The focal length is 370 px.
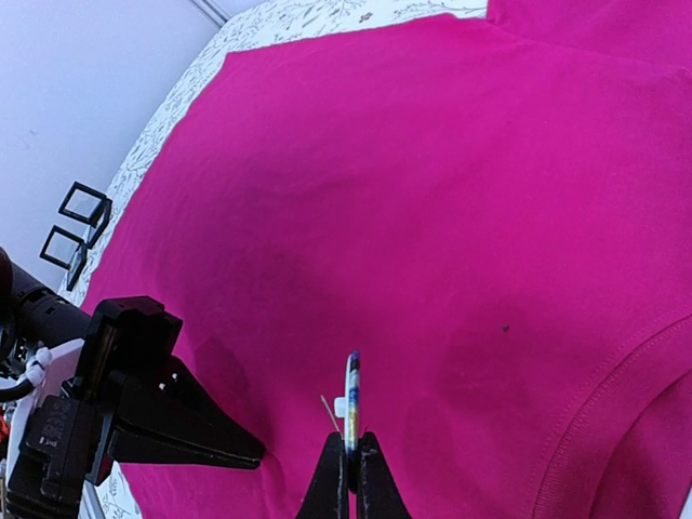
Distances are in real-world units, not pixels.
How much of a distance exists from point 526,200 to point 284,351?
14.8cm

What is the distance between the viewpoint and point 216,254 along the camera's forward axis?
0.28 m

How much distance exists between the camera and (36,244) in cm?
58.1

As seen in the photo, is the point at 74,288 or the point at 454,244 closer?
the point at 454,244

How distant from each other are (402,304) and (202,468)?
0.17 metres

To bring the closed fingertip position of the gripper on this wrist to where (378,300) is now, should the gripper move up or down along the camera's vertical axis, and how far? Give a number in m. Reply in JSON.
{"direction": "up", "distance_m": 0.032}

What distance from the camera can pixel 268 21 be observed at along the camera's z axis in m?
0.48

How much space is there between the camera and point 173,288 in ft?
0.97

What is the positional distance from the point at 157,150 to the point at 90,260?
21.4 centimetres

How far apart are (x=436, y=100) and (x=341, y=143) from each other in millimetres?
72

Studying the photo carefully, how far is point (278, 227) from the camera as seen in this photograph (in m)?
0.24

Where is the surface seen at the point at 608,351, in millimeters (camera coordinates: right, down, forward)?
(97, 35, 111)

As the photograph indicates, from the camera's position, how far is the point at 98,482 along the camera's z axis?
0.14 metres

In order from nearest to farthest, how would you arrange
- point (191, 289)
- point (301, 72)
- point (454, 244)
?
point (454, 244) → point (191, 289) → point (301, 72)

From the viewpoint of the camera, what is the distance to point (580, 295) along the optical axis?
0.413ft

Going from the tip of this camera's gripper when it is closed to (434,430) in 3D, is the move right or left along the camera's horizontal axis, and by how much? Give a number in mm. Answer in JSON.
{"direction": "right", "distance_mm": 34}

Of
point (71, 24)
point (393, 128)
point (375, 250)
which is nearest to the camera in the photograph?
point (375, 250)

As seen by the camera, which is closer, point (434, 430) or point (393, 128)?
point (434, 430)

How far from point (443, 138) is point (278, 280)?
130mm

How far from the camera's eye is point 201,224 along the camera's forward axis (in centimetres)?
31.0

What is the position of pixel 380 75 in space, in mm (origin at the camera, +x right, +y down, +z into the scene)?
(25, -139, 256)

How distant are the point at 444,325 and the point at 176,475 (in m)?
0.21

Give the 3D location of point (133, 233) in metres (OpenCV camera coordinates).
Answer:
(-0.271, -0.031, 0.413)

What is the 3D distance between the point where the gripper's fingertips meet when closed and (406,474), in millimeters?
61

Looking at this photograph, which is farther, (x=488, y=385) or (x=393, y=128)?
(x=393, y=128)

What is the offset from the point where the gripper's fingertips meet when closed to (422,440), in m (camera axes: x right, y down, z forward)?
(0.030, 0.024, 0.045)

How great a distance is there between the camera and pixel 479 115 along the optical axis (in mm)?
189
